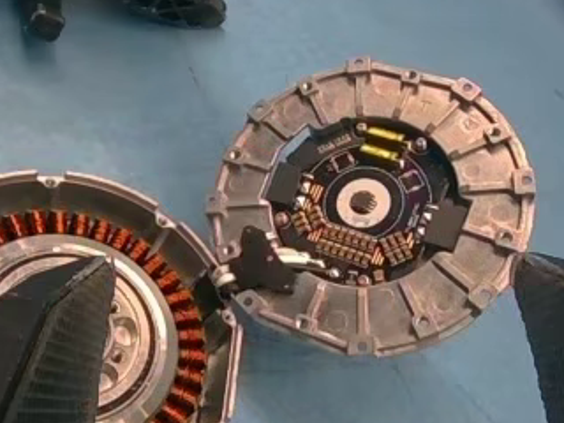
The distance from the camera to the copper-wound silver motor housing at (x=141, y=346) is 7.1 in.
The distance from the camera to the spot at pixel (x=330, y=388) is 9.2 in.
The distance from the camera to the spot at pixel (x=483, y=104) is 7.9 in.
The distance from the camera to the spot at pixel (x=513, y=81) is 14.8 in.
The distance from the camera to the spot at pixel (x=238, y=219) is 8.1 in.
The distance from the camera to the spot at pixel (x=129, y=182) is 9.4 in.
